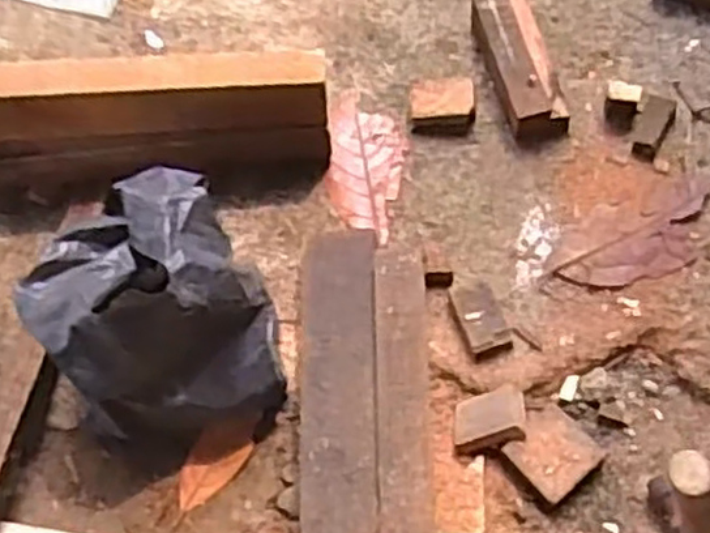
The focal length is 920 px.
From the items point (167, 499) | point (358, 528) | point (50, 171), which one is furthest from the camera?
point (50, 171)

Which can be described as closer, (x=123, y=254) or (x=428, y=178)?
(x=123, y=254)

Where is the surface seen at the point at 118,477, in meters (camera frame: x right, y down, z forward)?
(-0.193, 0.173, 0.769)

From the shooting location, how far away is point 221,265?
67.0 cm

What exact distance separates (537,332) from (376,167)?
0.214 meters

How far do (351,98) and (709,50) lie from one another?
13.62 inches

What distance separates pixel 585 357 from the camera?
0.761 meters

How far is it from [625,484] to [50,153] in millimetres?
552

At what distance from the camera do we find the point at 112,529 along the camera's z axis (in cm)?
74.3

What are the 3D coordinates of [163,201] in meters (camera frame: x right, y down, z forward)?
(-0.136, -0.046, 0.682)

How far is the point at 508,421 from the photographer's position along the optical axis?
0.726 metres

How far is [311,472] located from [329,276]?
0.541ft

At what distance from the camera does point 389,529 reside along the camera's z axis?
0.664 meters

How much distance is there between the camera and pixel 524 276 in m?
0.794

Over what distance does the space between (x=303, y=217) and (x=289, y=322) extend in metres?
0.101

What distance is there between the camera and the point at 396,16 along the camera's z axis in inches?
36.60

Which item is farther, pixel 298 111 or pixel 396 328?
pixel 298 111

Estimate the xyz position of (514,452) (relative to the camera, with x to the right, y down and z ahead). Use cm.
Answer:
(12.8, 14.9, 72.5)

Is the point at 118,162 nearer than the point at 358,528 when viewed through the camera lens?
No

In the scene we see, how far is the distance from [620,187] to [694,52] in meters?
0.169

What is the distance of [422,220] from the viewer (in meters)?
0.829

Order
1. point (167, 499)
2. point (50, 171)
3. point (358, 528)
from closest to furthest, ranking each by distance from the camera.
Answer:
point (358, 528)
point (167, 499)
point (50, 171)

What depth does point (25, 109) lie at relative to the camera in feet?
2.610
